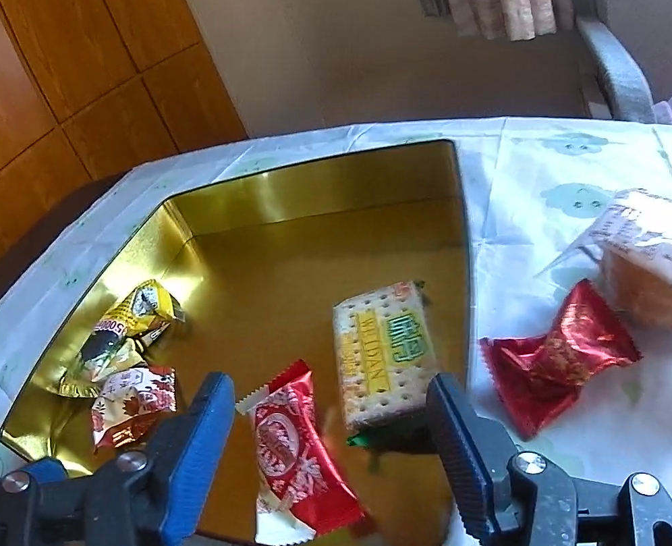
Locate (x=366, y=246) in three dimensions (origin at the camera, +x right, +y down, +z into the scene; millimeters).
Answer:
(22, -20, 306)

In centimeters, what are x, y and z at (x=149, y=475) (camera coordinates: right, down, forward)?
(-3.8, 4.2, 7.2)

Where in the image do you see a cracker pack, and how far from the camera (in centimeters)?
(379, 352), 19.9 centimeters

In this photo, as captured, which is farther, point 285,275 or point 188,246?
point 188,246

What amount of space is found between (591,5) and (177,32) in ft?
4.959

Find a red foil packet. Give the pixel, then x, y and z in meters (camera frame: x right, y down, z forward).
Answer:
(554, 360), at (0.100, 0.040, 0.167)

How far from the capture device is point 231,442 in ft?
0.691

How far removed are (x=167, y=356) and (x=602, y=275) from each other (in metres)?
0.288

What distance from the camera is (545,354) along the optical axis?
0.172 meters

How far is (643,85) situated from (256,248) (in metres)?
0.582

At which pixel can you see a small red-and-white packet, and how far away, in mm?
(132, 403), 214 mm

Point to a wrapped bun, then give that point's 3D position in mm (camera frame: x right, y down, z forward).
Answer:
[662, 272], at (151, 0, 148)

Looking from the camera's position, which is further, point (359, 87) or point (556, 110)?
point (359, 87)

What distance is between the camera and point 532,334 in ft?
0.671

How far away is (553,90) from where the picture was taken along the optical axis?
1081mm

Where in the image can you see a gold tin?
(459, 239)

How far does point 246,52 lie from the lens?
4.998 ft

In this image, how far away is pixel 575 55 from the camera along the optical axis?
37.89 inches

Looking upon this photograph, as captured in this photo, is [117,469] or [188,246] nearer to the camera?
[117,469]

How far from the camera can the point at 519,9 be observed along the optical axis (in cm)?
74.8

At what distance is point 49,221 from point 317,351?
854 millimetres

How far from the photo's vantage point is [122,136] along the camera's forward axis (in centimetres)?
129.7
